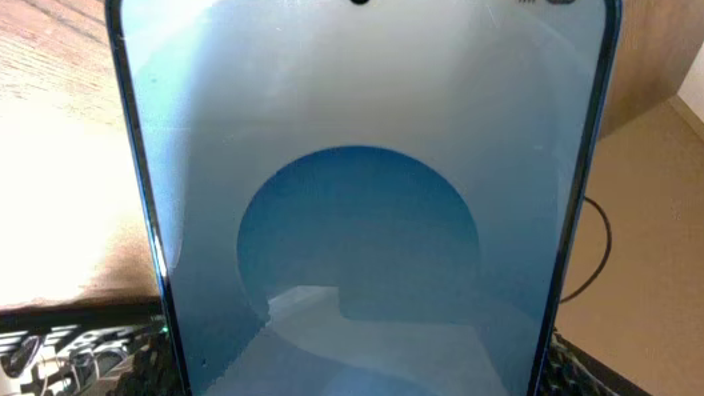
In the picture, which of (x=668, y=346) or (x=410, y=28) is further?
(x=668, y=346)

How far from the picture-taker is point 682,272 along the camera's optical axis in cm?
71.6

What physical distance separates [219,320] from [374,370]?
3.2 centimetres

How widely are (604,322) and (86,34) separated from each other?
2.791 ft

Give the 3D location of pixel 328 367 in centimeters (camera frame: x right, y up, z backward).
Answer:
(-0.5, -3.4, -8.7)

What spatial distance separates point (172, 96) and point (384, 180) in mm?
36

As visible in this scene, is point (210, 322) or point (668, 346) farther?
point (668, 346)

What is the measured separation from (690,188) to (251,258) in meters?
0.899

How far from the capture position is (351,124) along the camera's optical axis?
0.069 metres

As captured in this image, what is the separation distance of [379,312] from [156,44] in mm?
59

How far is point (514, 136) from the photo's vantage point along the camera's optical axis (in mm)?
68

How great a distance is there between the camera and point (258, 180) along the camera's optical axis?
7.4 centimetres

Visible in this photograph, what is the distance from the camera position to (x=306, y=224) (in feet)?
0.250

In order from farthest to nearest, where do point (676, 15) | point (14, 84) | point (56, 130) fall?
point (676, 15)
point (56, 130)
point (14, 84)

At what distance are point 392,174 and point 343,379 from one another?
0.045m

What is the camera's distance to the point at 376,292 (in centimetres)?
8.0

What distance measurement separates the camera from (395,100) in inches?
2.64

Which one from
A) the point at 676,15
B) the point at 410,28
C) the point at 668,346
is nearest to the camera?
the point at 410,28

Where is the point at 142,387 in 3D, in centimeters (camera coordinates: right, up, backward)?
(-3.6, -3.3, -7.5)

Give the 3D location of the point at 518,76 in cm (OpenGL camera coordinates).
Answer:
(2.5, 1.8, -6.5)

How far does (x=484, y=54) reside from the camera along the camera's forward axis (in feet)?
0.210

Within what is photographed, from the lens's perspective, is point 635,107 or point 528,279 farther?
point 635,107

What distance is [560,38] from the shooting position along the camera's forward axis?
0.206 ft
